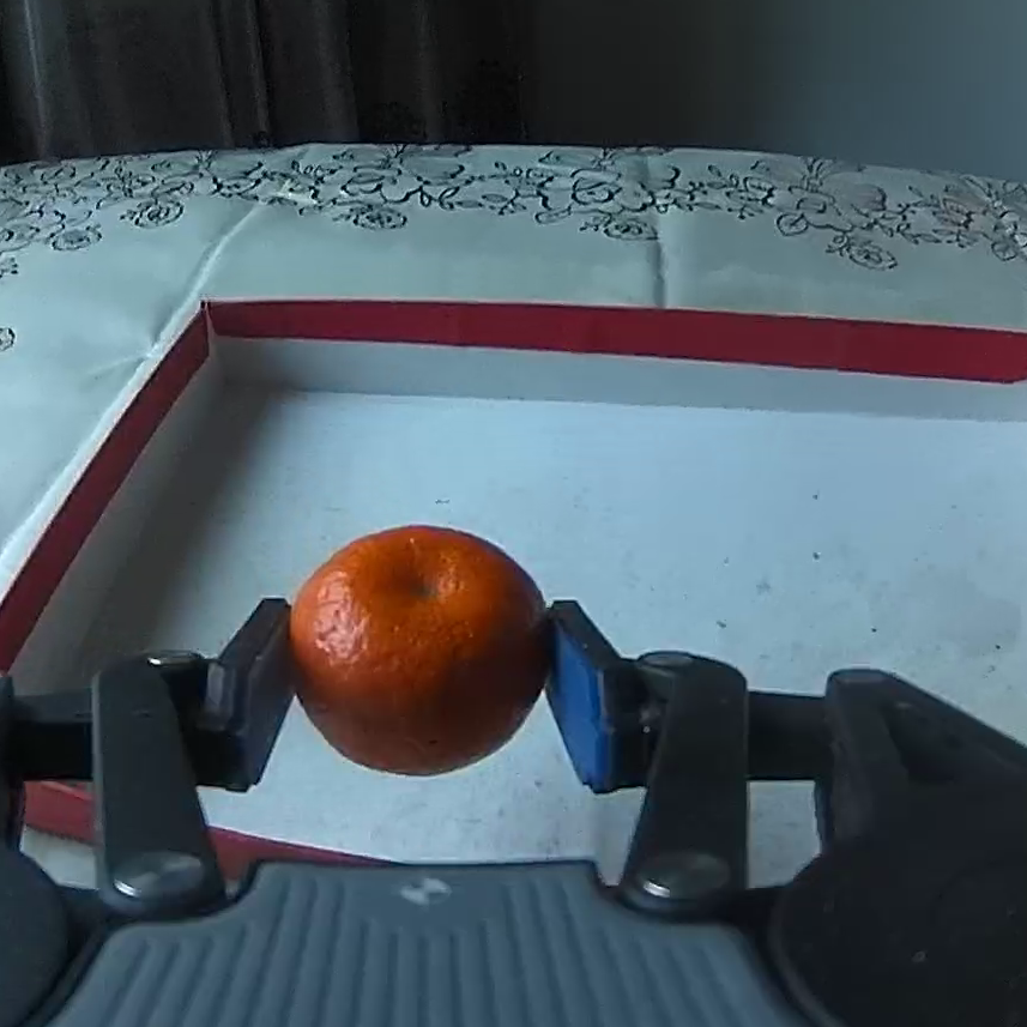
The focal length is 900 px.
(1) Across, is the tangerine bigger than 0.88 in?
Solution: yep
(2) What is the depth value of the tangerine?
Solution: 4.9 in
